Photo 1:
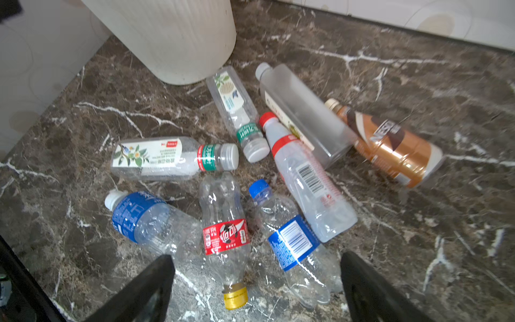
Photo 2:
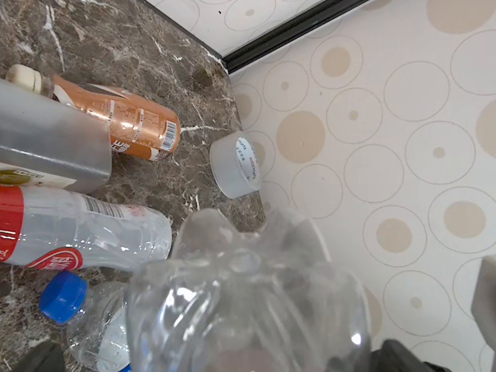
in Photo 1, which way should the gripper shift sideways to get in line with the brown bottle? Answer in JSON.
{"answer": "right"}
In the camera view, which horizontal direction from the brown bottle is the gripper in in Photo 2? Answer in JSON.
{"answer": "right"}
